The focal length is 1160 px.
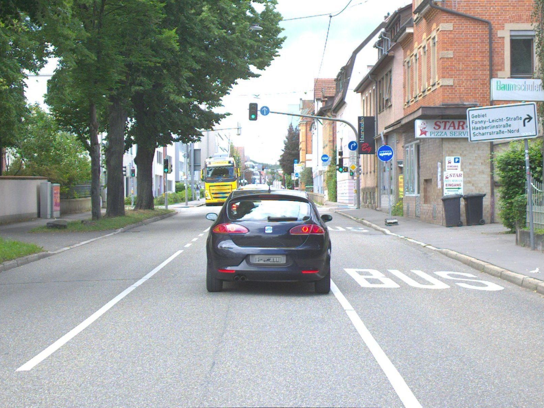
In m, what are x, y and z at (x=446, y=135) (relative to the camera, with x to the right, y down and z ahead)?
(6.11, -2.37, 40.80)

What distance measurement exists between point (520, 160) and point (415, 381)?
947 inches

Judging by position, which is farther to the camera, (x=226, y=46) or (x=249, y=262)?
(x=226, y=46)

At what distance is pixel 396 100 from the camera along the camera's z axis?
57796 millimetres

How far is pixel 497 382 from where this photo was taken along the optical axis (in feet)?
30.2

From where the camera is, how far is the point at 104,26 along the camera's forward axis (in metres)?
42.6

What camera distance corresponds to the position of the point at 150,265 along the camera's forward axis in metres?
21.7

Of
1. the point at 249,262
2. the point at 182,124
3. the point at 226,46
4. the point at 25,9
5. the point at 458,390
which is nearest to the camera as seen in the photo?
the point at 458,390

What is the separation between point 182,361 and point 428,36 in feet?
122

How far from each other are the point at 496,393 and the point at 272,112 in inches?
2394

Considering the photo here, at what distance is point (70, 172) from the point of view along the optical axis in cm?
5610

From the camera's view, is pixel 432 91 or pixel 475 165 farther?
pixel 432 91

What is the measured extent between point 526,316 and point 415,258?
10431mm

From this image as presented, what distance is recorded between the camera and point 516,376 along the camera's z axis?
31.1ft

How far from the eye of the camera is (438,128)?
39.1m

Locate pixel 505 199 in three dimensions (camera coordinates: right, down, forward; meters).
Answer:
(7.90, -0.15, 39.34)

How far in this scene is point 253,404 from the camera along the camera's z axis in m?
8.06

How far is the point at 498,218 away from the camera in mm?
39373

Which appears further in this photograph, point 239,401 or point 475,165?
point 475,165

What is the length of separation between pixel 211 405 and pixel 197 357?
2206 millimetres

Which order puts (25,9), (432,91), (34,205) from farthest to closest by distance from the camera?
(34,205) > (432,91) > (25,9)

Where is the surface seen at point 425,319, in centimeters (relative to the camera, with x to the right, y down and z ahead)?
(176, 131, 1336)

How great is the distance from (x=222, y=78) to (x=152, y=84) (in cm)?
1084
